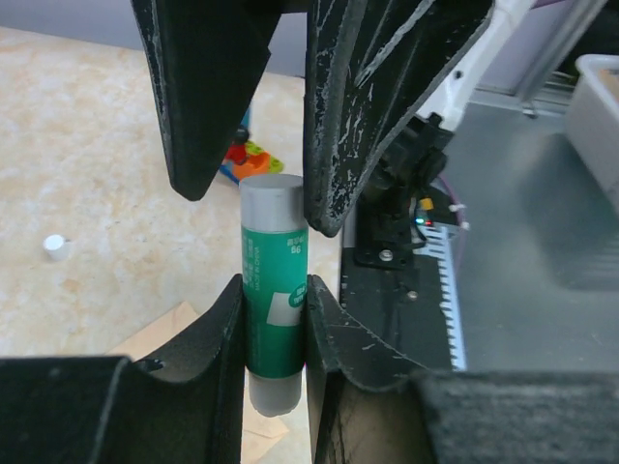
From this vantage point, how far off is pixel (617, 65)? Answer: about 24.8 inches
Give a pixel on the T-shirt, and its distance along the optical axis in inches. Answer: I can't tell, because I don't see any T-shirt.
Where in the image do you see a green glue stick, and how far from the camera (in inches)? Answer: (275, 261), 4.5 inches
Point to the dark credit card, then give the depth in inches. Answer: I can't spot any dark credit card.
